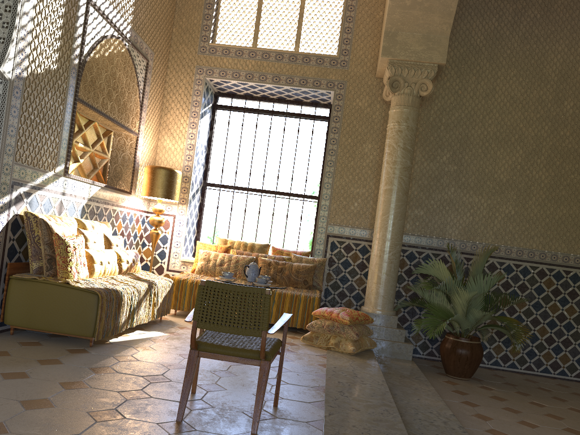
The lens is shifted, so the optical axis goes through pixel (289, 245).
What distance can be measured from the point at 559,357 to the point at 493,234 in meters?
2.83

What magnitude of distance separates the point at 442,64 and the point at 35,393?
28.1 ft

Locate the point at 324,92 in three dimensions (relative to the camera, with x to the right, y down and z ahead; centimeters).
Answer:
(74, -329, 1080)

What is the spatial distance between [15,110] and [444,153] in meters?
7.85

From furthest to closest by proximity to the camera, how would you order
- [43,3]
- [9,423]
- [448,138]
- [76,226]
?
[448,138]
[76,226]
[43,3]
[9,423]

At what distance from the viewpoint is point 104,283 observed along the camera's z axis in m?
6.84

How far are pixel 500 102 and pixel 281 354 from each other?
807 cm

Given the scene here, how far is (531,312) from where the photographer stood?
10227 mm

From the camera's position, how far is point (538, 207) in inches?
403

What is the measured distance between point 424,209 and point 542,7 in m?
4.78

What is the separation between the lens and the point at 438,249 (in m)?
10.4

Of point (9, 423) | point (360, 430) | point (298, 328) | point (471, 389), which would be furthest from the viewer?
point (298, 328)

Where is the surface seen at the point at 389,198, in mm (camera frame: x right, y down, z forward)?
(1901, -899, 9592)

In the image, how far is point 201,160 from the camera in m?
11.4

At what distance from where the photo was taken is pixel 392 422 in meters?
4.94

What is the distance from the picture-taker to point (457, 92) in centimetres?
1041

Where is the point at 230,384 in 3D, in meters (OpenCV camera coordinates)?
(-0.65, 1.52, 5.49)

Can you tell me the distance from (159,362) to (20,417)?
2191 mm

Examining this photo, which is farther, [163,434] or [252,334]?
[252,334]

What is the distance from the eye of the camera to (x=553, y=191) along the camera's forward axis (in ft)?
33.6

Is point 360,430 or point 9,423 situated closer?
point 9,423

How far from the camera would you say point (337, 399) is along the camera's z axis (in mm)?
5462

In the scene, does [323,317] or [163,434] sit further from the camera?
[323,317]
